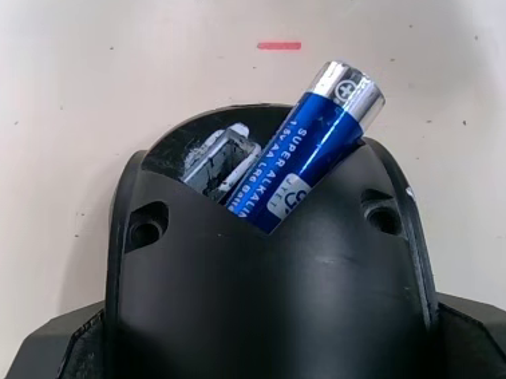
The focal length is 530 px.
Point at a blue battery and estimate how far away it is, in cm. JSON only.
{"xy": [324, 129], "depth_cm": 9.2}
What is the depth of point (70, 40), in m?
0.15
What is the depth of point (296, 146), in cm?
9.1
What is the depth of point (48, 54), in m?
0.14
